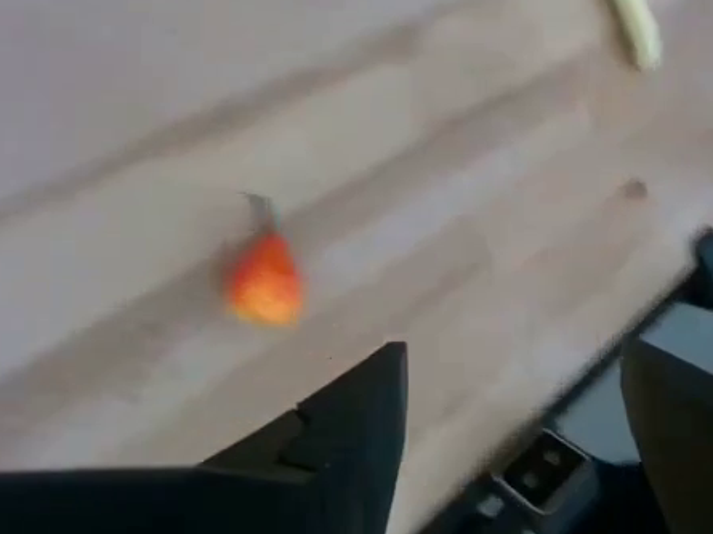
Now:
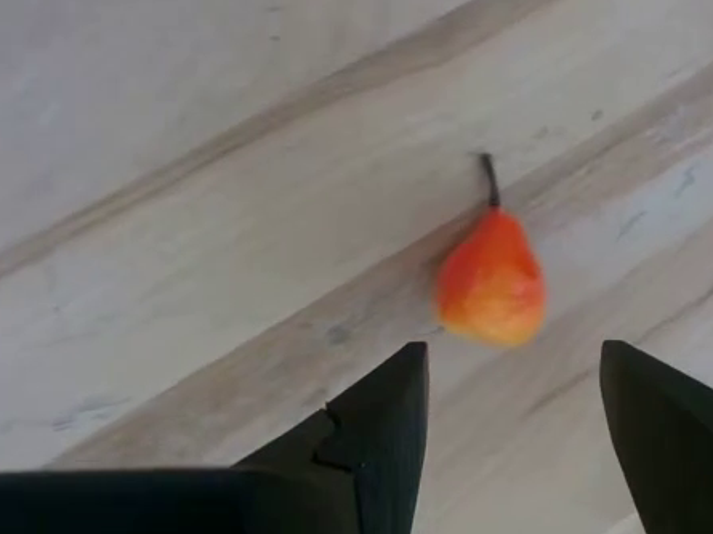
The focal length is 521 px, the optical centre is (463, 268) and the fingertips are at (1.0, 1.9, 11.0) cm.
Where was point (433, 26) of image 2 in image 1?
[208, 115]
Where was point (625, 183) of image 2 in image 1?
[365, 216]
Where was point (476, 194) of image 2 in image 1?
[252, 223]
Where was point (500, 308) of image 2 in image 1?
[268, 297]
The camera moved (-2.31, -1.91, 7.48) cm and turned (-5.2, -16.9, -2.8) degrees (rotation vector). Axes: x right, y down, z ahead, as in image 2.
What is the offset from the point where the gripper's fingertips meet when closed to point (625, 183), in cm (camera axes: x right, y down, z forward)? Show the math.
In image 1: (365, 216)
Lens distortion: small
Without the rotation = (365, 216) rotated by (5.2, 16.9, 2.8) degrees = (524, 167)
Parallax in x = 524 - 625 = -101 px
Pixels from centre = 524 - 463 = 61 px
Depth = (focal length × move right - pixels from centre × move ahead) / parallax = (521 × (-2.31) - 61 × 7.48) / (-101) = (-1203.51 - 456.28) / (-101) = -1659.79 / (-101) = 16.4 cm
Right of the camera = (x - centre x) × depth / focal length = (625 - 463) × 16.4 / 521 = 5.1 cm
Down from the camera = (y - centre y) × depth / focal length = (183 - 268) × 16.4 / 521 = -2.7 cm
From the fingertips = (right, down, depth) - fingertips = (5.1, -2.7, 16.4) - (1.0, 1.9, 11.0) = (4.1, -4.6, 5.4) cm
Is that point where the fingertips would close? no
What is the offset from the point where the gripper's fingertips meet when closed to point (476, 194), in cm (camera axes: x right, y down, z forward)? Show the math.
In image 1: (252, 223)
Lens distortion: small
Without the rotation = (252, 223) rotated by (5.2, 16.9, 2.8) degrees = (418, 173)
Parallax in x = 418 - 476 = -58 px
Pixels from centre = 418 - 463 = -45 px
Depth = (focal length × move right - pixels from centre × move ahead) / parallax = (521 × (-2.31) - (-45) × 7.48) / (-58) = (-1203.51 - (-336.6)) / (-58) = -866.91 / (-58) = 14.9 cm
Right of the camera = (x - centre x) × depth / focal length = (476 - 463) × 14.9 / 521 = 0.4 cm
Down from the camera = (y - centre y) × depth / focal length = (194 - 268) × 14.9 / 521 = -2.1 cm
From the fingertips = (right, down, depth) - fingertips = (0.4, -2.1, 14.9) - (1.0, 1.9, 11.0) = (-0.6, -4.0, 3.9) cm
Is that point where the fingertips would close? no
